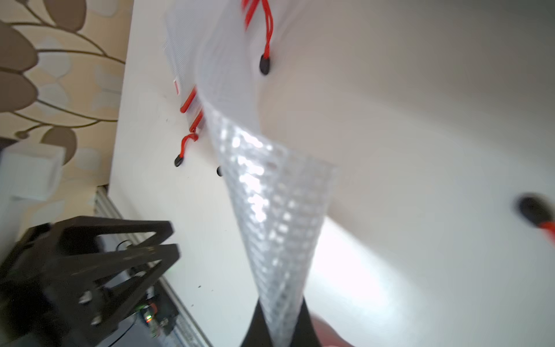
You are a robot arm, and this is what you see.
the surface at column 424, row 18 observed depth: 161 millimetres.
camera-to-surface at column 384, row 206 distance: 187 millimetres.
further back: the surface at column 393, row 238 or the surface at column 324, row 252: The surface at column 324, row 252.
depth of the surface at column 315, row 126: 211 millimetres.
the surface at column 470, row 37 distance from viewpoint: 149 millimetres.
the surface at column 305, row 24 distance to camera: 207 millimetres.
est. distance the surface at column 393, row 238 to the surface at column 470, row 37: 164 millimetres.
